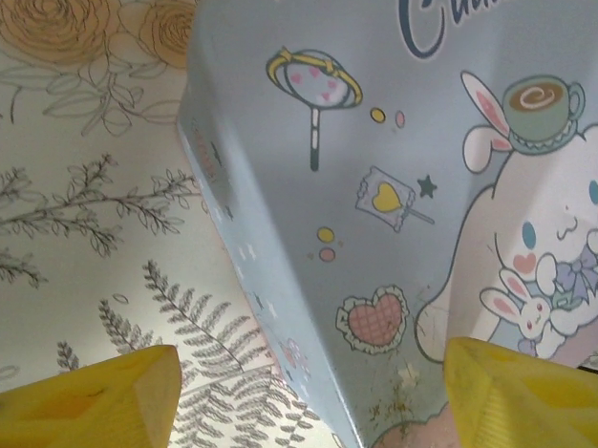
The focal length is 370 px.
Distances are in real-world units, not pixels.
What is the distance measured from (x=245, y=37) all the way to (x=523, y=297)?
10.5 cm

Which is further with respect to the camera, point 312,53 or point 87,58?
point 87,58

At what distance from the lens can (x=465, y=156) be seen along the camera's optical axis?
0.103 metres

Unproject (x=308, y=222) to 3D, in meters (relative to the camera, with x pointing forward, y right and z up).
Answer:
(0.086, 0.002, 0.000)

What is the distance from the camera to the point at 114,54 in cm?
13.2

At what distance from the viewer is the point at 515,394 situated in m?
0.064

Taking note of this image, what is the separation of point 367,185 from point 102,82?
103 mm

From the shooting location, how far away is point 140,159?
0.443 feet

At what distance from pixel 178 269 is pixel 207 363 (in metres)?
0.038

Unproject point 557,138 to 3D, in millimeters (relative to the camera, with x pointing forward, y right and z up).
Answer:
(110, 78, 26)

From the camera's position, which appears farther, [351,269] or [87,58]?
[87,58]

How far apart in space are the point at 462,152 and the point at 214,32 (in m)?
0.071

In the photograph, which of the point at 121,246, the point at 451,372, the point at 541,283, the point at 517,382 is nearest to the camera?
the point at 517,382

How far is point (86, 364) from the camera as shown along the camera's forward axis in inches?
4.99

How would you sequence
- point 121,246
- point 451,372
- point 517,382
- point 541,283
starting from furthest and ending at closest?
point 121,246 > point 541,283 > point 451,372 > point 517,382

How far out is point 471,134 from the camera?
0.103m

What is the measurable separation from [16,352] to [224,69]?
112mm

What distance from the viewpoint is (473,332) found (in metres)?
0.103

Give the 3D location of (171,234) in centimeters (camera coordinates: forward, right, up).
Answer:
(13.8, -4.7, -0.4)

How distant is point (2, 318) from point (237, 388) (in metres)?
0.083

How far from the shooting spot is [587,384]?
67 millimetres

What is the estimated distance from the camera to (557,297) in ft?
0.373

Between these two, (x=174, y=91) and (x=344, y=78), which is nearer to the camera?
(x=344, y=78)
